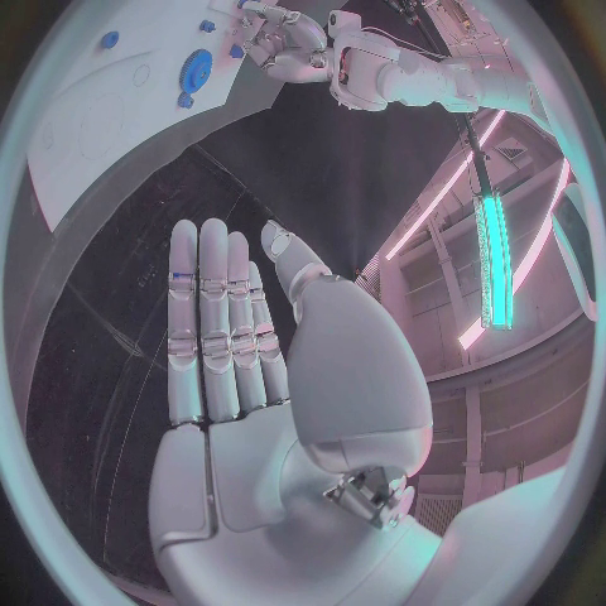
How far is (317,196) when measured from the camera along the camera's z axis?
3.290 ft

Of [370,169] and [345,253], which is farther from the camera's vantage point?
[345,253]

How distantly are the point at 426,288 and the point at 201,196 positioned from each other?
9.740 ft

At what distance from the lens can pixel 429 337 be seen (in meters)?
2.005

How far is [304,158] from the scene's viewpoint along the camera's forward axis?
0.856 m

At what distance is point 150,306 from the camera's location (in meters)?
0.542

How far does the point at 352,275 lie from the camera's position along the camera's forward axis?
1.323 m

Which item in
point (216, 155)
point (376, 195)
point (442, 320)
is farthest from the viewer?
point (442, 320)

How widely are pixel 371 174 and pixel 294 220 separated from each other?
1.863 ft

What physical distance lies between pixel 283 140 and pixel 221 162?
366 mm

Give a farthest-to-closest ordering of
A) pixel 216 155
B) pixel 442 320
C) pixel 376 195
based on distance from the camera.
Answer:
pixel 442 320
pixel 376 195
pixel 216 155

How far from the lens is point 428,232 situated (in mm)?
2462

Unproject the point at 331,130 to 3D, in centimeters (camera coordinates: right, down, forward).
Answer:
(18.7, -77.3, 76.4)

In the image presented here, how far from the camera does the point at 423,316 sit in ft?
7.161

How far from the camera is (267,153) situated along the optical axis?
0.816 m

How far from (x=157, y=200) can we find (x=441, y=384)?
2.526 meters

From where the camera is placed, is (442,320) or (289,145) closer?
(289,145)

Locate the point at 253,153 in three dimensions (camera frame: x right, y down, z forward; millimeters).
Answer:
(-252, -675, 807)

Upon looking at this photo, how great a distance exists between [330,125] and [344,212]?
1.538 feet

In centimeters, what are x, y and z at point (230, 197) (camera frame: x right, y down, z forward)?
(-37.9, -47.5, 85.0)

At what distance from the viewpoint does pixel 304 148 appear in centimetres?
82.0

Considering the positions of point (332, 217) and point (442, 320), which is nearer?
point (332, 217)

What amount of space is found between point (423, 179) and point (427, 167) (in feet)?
0.278
